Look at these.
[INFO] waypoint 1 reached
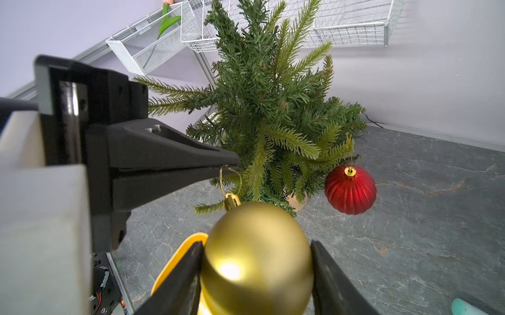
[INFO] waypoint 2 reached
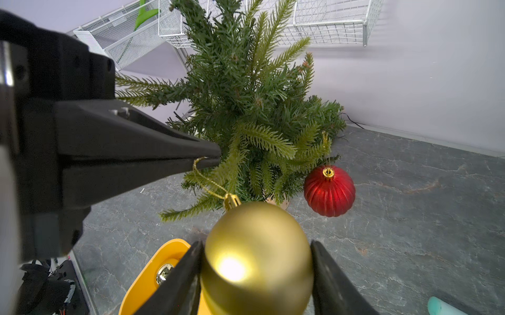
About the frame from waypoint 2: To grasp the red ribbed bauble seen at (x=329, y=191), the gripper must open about 2 inches.
